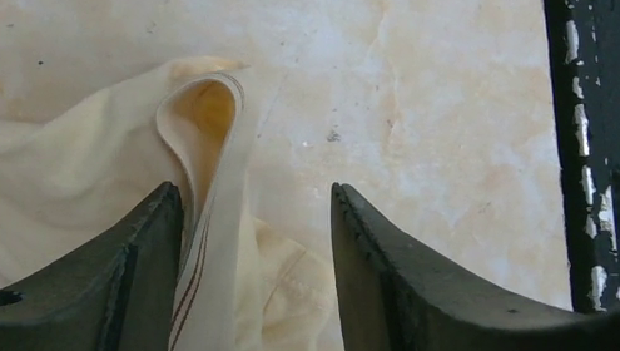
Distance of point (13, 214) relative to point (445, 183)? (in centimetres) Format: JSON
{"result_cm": 15.3}

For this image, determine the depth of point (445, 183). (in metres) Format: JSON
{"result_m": 0.205}

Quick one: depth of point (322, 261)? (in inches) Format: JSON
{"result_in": 7.7}

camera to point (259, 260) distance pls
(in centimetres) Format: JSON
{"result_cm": 18.9}

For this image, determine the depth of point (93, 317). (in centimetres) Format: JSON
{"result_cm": 7.1}

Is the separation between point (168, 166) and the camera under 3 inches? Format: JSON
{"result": false}

